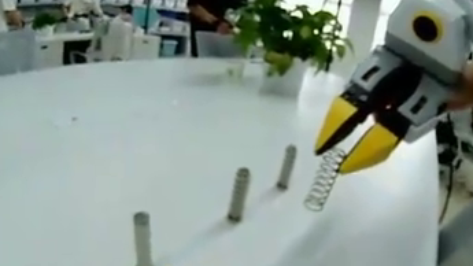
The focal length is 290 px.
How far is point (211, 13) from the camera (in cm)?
141.2
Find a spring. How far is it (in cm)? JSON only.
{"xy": [326, 174], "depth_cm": 21.0}
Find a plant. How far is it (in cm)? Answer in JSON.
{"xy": [292, 33], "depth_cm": 82.4}
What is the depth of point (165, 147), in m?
0.421
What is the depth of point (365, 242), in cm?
29.4
